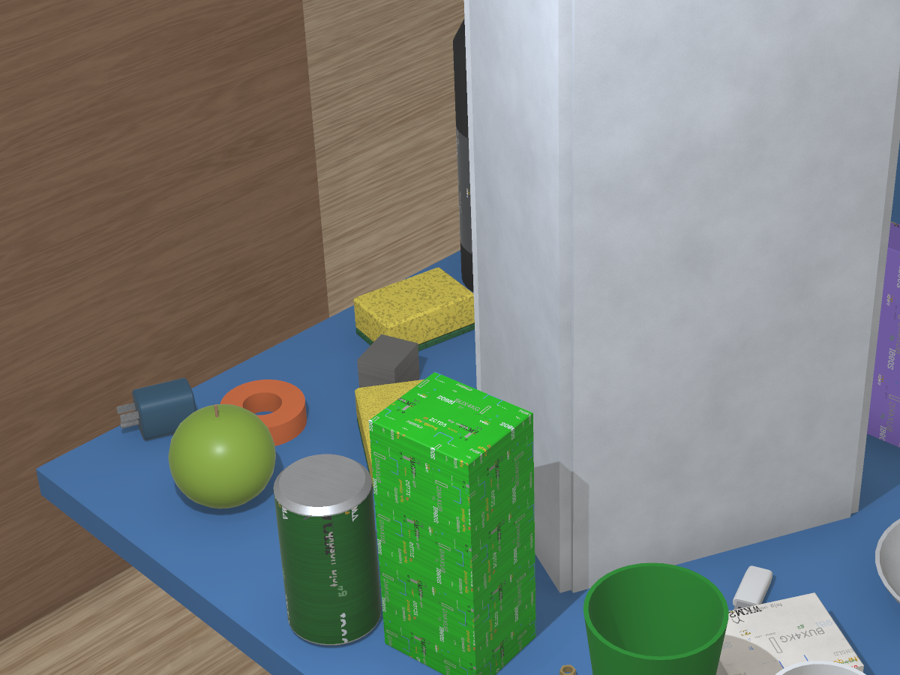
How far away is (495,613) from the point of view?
3.916ft

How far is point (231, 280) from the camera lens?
2.656 meters

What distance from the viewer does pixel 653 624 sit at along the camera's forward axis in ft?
3.789

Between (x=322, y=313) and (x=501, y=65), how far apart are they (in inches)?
66.07

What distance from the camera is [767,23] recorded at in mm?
1098

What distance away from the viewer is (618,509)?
4.143 ft

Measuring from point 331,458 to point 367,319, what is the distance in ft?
1.110

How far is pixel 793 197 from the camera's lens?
1175 millimetres

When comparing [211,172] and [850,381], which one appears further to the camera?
[211,172]

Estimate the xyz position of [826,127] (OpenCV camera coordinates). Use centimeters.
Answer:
(24.1, -13.4, 115.4)

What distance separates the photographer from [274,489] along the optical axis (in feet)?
3.964

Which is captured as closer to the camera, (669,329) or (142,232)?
(669,329)

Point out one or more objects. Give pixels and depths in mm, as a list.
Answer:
- plug (752, 587): 1274 mm
- can (328, 548): 1200 mm

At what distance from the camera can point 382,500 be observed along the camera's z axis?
3.862 feet

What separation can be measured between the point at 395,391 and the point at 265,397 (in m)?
0.112

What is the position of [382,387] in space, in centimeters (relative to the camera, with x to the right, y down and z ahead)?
(-5.4, 4.0, 145.7)

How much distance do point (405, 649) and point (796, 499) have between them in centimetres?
31.0

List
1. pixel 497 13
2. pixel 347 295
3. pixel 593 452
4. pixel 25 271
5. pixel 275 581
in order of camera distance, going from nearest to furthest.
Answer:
1. pixel 497 13
2. pixel 593 452
3. pixel 275 581
4. pixel 25 271
5. pixel 347 295
